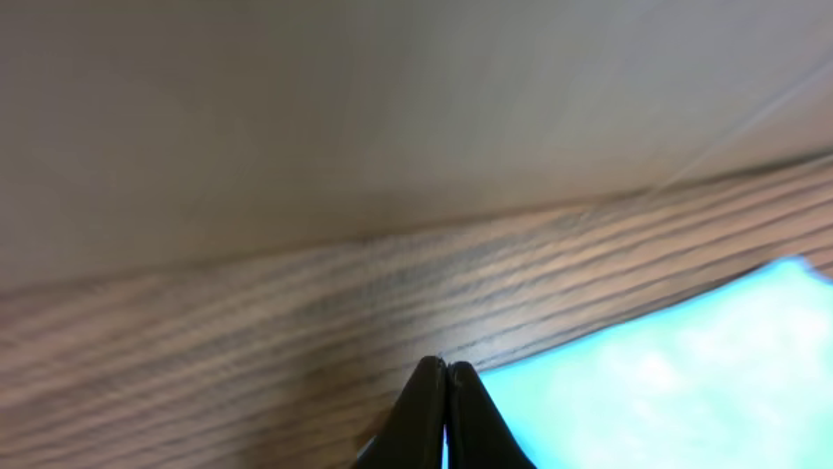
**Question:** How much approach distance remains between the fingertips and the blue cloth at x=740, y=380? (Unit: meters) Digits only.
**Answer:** 0.056

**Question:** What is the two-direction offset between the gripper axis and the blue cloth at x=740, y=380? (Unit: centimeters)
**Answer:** 11.2 right / 5.8 down

